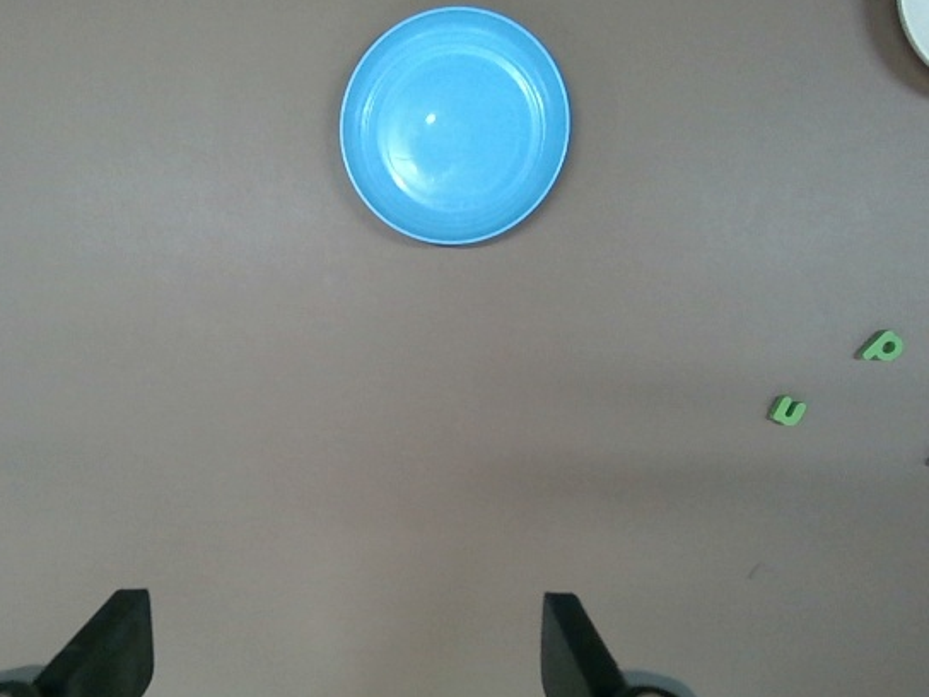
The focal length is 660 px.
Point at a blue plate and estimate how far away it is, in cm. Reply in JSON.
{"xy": [456, 99], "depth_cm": 59.0}
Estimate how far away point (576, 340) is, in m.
0.620
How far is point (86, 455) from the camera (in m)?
0.673
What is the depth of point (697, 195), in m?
0.593
